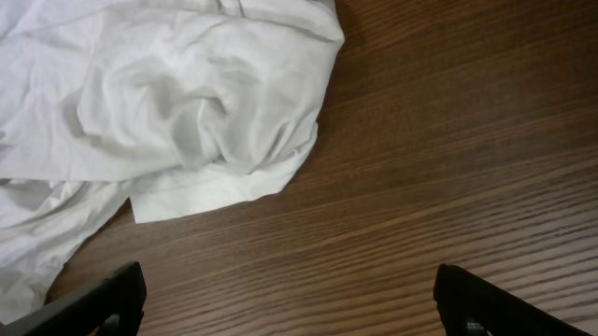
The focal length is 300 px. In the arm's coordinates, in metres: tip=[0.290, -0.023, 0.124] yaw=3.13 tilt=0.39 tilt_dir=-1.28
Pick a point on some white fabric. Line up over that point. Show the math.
White fabric: pixel (163, 90)
Spot straight below the gripper: (319, 203)
Gap right in the picture ≈ -0.119 m
Gap up in the picture ≈ 0.086 m
Picture right, in the arm's axes = (cos(yaw), sin(yaw)) = (cos(3.13), sin(3.13)) = (-1.000, 0.012)
Picture up, in the arm's axes = (-sin(yaw), cos(yaw)) = (-0.012, -1.000)
Move = gap right × picture right + gap up × picture up = -0.119 × (-1.000, 0.012) + 0.086 × (-0.012, -1.000) = (0.118, -0.087) m
Goal = tip + move = (0.290, -0.023) + (0.118, -0.087) = (0.408, -0.110) m
Distance to move = √(0.118² + (-0.087)²) = 0.147 m
Lined up already (within 0.02 m)? 0.147 ≥ 0.02, so no
